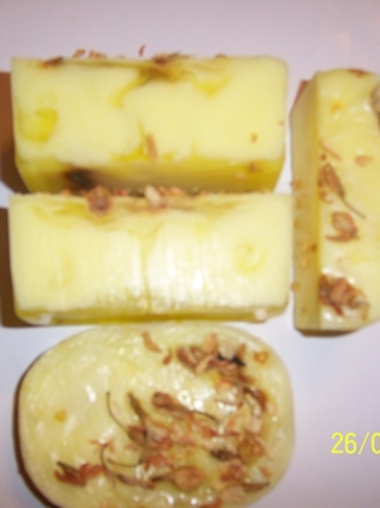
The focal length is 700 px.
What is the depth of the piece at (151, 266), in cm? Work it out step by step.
Edge pixels: (9, 259), (292, 253)
Physical span: about 9.0 cm
Span in the image = sqrt((292 - 9)^2 + (259 - 253)^2) = 283 px
Distance = focal length * physical span / span in the image = 700 * 9.0 / 283 = 22.3 cm
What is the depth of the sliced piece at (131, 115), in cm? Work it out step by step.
Edge pixels: (13, 123), (284, 123)
Physical span: about 8.9 cm
Span in the image = 284 - 13 = 271 px
Distance = focal length * physical span / span in the image = 700 * 8.9 / 271 = 23.0 cm
